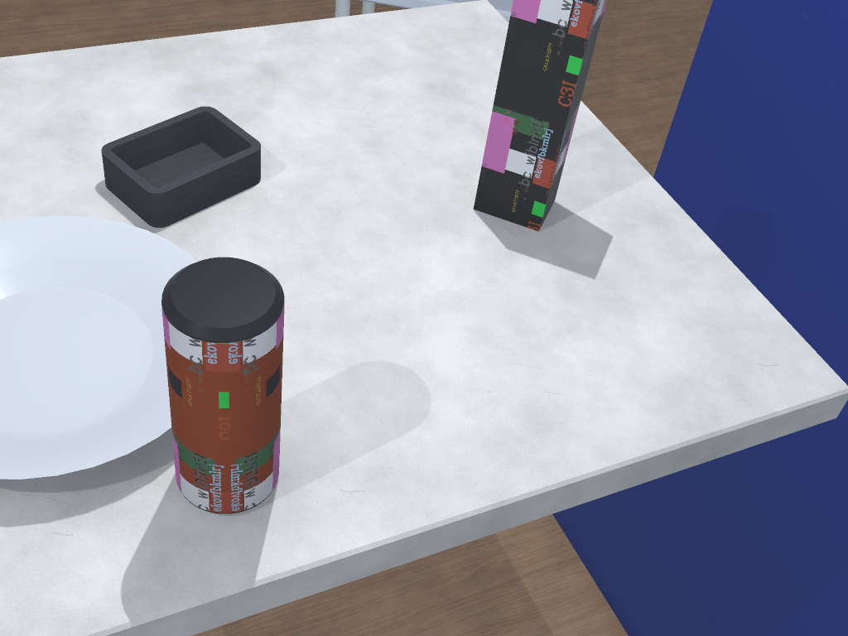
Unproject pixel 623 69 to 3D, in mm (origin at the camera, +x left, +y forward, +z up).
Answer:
(-529, 2756, 658)

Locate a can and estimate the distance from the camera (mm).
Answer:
[224, 381], 457 mm

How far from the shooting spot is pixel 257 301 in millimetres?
453

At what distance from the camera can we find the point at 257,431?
0.491 metres

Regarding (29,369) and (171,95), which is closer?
(29,369)

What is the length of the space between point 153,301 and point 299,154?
0.187 metres

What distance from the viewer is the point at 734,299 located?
697mm

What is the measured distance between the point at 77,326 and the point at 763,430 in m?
0.414

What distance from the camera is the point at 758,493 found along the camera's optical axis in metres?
1.210

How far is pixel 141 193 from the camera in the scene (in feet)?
2.193

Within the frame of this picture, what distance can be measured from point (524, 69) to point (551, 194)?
10.3cm

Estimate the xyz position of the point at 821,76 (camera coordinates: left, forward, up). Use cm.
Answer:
(-37.6, 98.6, 22.8)

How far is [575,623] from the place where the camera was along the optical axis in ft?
5.154

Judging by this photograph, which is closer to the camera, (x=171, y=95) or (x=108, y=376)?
(x=108, y=376)

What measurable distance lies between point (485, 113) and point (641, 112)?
6.213 ft

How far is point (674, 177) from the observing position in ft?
4.010

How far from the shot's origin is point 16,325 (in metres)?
0.600

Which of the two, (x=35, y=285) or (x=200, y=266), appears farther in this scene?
(x=35, y=285)
